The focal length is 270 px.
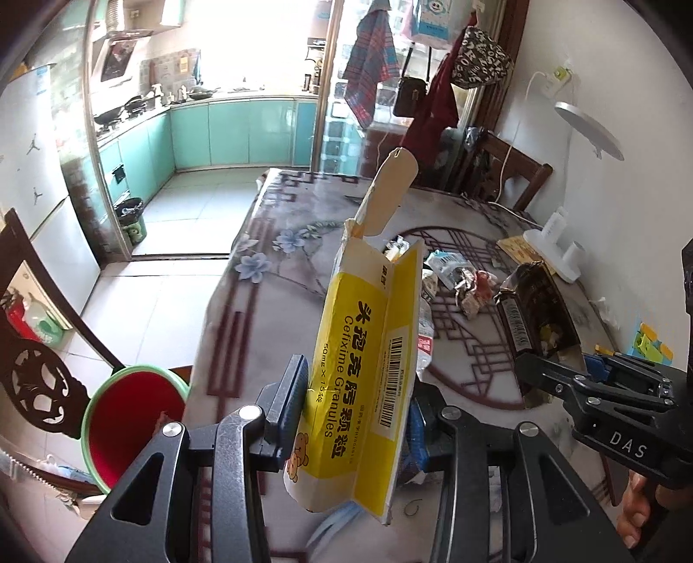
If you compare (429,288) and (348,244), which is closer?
(348,244)

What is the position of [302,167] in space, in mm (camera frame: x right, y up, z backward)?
(-435, 1211, -2370)

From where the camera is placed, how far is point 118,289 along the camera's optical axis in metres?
1.168

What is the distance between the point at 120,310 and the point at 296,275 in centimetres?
136.7

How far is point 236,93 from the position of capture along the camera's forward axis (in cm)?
186.3

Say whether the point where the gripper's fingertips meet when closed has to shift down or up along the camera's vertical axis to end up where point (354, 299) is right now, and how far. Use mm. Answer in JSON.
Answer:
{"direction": "up", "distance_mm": 32}

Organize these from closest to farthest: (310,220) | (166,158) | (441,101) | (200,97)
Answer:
(310,220) → (441,101) → (200,97) → (166,158)

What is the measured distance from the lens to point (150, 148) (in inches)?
62.80

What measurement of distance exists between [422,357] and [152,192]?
102.35 inches

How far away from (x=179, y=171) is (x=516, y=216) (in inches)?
116.26

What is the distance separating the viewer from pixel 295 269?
1.365ft

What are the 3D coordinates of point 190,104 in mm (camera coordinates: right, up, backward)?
(-1451, 1752, -1697)

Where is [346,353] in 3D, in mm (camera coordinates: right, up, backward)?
(0, -23, -100)

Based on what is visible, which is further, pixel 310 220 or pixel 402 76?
pixel 402 76

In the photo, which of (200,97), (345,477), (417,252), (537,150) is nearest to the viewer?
(345,477)

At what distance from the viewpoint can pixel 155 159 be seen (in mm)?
1723

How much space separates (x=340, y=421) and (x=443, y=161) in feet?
4.510

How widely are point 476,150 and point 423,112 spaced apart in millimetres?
296

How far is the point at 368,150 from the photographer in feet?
3.641

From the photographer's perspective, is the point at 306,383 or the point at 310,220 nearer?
the point at 306,383

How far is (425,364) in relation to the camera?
27.7 cm

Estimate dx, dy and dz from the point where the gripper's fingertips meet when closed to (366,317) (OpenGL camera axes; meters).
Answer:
(0.008, 0.025, 0.023)

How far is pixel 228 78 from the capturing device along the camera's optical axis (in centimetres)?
187.1

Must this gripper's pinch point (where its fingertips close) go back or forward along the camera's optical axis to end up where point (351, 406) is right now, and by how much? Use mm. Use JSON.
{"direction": "back", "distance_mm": 35}

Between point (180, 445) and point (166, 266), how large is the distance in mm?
1672

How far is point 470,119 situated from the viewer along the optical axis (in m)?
0.948

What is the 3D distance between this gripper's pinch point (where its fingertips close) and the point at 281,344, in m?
0.212
